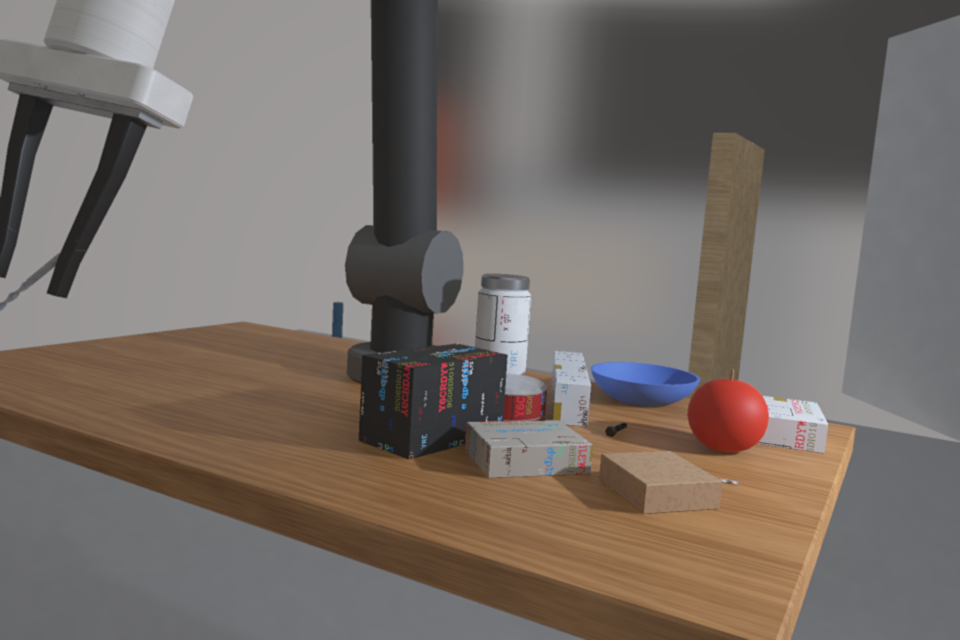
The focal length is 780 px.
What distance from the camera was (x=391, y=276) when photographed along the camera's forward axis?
881mm

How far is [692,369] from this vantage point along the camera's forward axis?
2557 mm

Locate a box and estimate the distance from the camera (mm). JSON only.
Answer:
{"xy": [570, 389], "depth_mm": 776}

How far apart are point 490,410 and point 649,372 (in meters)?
0.314

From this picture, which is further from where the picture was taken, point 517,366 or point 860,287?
point 860,287

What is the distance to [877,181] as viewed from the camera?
5.416 m

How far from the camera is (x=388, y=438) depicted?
65.8 cm

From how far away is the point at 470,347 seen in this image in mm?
744

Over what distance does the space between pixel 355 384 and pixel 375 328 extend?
0.228 ft

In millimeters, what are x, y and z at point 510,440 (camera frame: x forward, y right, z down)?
(628, 25, 97)

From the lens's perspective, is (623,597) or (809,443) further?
(809,443)

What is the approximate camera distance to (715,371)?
8.524ft

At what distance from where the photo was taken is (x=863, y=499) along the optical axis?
343.7 cm

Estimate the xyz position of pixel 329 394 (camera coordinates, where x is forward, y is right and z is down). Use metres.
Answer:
(0.843, -0.163, 0.080)

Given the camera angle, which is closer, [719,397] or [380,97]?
[719,397]

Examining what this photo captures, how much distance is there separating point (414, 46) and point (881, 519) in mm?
3133

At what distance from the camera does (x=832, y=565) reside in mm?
2732

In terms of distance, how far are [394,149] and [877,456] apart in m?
4.035
